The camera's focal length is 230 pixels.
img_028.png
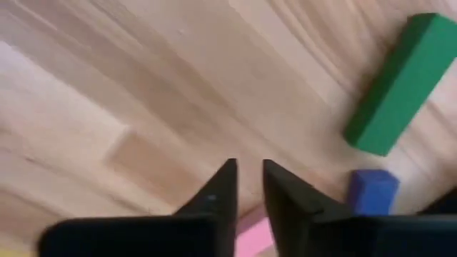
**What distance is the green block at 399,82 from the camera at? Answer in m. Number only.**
0.125

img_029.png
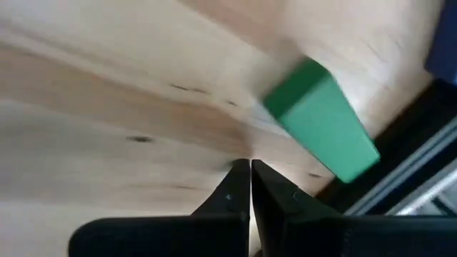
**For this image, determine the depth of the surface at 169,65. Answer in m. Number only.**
0.072

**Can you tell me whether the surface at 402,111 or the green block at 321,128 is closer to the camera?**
green block at 321,128

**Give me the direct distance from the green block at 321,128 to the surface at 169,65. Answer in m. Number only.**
0.062

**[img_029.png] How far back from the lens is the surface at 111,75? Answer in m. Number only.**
0.068

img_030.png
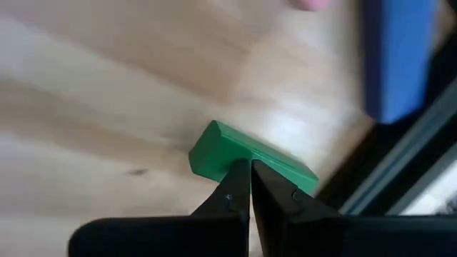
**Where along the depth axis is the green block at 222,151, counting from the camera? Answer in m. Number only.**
0.106

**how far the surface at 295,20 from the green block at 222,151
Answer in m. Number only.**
0.065

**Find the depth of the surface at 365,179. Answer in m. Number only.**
0.156

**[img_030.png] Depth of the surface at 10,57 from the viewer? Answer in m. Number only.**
0.077

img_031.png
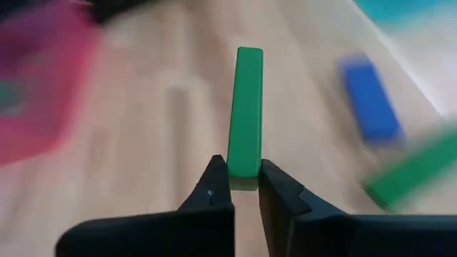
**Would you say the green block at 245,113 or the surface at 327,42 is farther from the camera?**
surface at 327,42

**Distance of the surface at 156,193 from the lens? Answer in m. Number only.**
0.212

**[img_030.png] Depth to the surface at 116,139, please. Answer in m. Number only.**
0.102

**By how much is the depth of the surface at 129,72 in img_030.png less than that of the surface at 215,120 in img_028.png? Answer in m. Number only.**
0.055

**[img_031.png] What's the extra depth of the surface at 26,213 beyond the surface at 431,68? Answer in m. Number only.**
0.059

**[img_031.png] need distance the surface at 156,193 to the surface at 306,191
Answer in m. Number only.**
0.171

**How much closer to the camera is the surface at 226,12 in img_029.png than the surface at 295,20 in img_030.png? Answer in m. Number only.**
0.032

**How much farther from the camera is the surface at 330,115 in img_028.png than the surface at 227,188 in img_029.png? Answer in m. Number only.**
0.071

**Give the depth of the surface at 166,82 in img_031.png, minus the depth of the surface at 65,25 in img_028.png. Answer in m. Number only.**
0.163

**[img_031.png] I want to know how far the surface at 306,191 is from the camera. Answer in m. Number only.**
0.074

